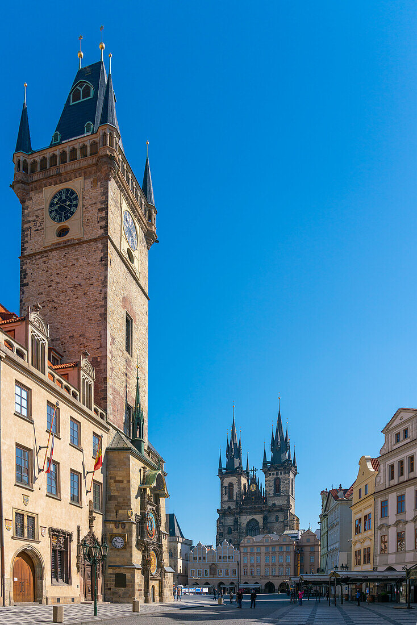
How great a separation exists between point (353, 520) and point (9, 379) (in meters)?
39.2

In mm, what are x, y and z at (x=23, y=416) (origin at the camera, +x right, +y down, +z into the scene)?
(-6863, 3857, 23156)

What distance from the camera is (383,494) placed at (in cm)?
4303

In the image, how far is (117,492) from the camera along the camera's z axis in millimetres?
31531

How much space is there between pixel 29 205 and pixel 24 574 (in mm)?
24017

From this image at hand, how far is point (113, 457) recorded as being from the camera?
3219 centimetres

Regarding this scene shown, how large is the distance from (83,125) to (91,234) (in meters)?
9.63

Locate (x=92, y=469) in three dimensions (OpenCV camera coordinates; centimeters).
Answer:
(-551, 749, 2984)

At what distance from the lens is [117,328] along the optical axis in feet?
122

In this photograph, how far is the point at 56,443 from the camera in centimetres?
2597

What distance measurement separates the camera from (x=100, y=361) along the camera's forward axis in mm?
34406

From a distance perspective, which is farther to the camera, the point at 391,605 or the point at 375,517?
the point at 375,517

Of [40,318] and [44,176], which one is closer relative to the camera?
[40,318]

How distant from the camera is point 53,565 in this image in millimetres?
24922

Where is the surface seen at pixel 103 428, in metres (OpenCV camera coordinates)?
(-5.37, 5.90, 31.92)

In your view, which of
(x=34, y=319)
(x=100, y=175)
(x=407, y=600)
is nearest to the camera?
(x=34, y=319)

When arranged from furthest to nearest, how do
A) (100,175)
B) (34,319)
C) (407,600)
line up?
(100,175), (407,600), (34,319)

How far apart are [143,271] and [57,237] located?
798 cm

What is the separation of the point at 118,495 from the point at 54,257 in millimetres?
14806

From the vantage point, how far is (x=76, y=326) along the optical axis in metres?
35.8

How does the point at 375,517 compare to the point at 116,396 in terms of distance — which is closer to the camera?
the point at 116,396

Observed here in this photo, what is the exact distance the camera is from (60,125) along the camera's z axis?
142ft

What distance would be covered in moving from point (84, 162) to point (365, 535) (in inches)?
1324
